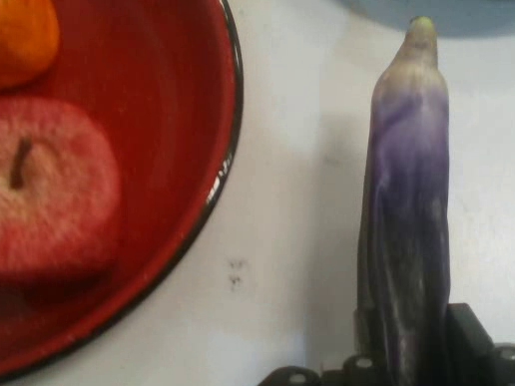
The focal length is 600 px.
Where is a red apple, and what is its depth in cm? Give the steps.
Position in the image: (51, 170)
Opposite edges: (52, 100), (52, 280)
Size in pixels = 280 - 100 = 180 px
Real size ≈ 6.3 cm
Distance = focal length * real size / size in pixels = 600 * 6.3 / 180 = 21.0 cm
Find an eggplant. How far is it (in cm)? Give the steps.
Position in the image: (404, 241)
Opposite edges: (359, 232), (448, 225)
Size in pixels = sqrt((448 - 359)^2 + (232 - 225)^2) = 89 px
Real size ≈ 2.7 cm
Distance = focal length * real size / size in pixels = 600 * 2.7 / 89 = 18.2 cm
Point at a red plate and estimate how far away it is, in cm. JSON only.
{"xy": [151, 67], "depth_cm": 27.9}
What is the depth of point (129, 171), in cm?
26.7
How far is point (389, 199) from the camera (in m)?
0.183
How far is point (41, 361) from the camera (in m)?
0.219
